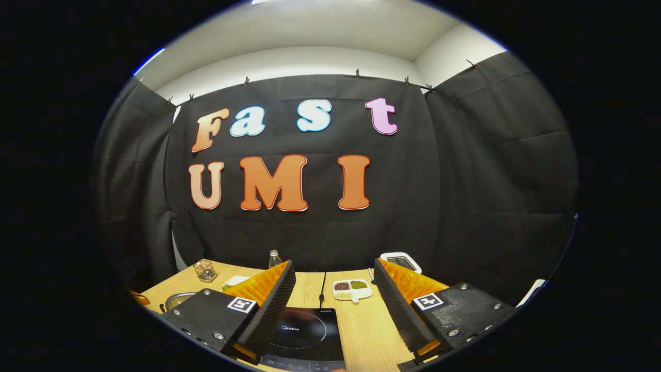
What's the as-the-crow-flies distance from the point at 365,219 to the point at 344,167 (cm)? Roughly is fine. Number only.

34

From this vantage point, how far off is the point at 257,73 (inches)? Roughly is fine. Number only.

33

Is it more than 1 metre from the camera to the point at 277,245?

No.

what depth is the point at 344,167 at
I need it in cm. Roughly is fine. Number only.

84

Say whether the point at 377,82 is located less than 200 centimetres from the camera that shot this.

Yes.

